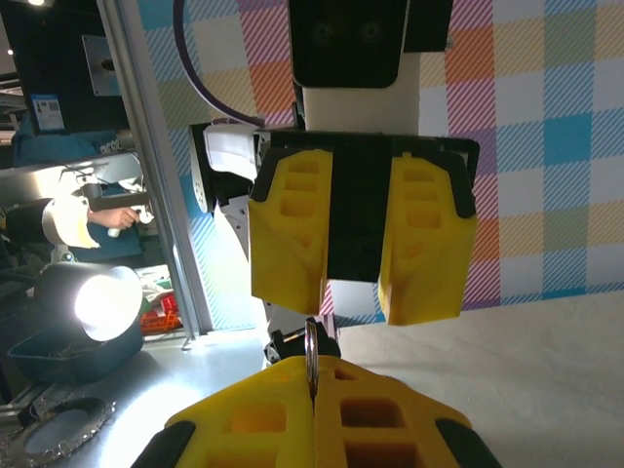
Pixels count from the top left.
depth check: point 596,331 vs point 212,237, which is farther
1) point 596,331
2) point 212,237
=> 2)
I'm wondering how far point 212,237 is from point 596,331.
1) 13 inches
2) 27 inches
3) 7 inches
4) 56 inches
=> 2)
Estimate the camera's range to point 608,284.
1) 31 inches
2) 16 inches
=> 1)
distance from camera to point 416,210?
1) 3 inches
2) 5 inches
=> 2)
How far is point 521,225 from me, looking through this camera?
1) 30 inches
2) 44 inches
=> 1)
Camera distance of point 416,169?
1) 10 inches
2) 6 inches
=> 2)
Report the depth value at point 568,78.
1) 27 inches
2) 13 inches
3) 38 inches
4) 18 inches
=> 1)
